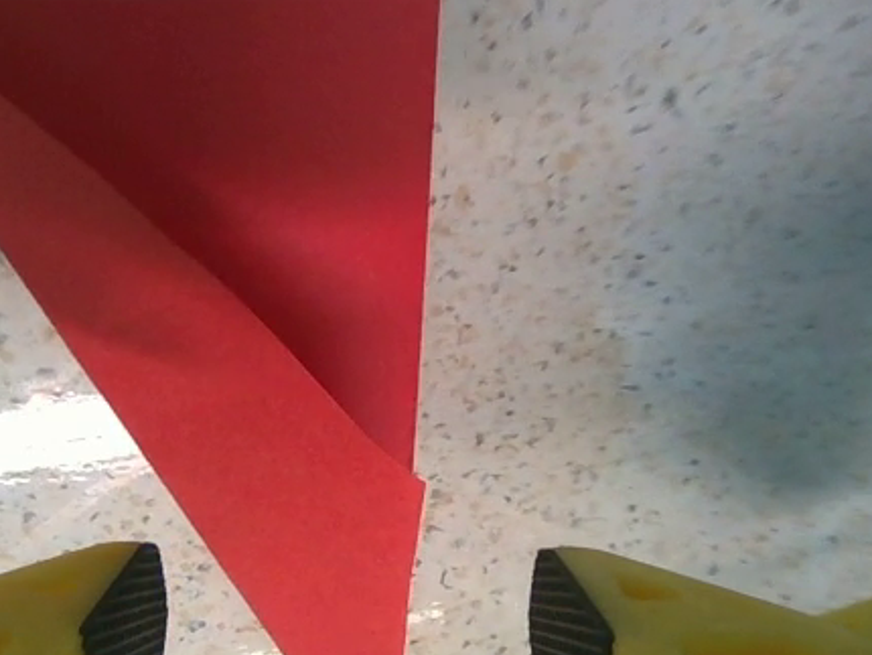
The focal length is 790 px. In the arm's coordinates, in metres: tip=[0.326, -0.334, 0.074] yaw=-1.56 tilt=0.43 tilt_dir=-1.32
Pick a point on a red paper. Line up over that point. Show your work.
Red paper: at (195, 171)
Going straight down, the gripper lands at: (219, 372)
Error right in the image ~ -0.002 m
Error up in the image ~ 0.037 m
Image right, in the arm's axes = (cos(yaw), sin(yaw)) = (cos(-1.56), sin(-1.56)) = (0.011, -1.000)
Image up, in the arm's axes = (-sin(yaw), cos(yaw)) = (1.000, 0.011)
Move = error right * image right + error up * image up = -0.002 * (0.011, -1.000) + 0.037 * (1.000, 0.011) = (0.037, 0.002) m
Target = tip + move = (0.326, -0.334) + (0.037, 0.002) = (0.363, -0.332) m
Length of the move = sqrt(0.037**2 + 0.002**2) = 0.037 m
Lined up already (within 0.02 m)? 0.037 >= 0.02, so no
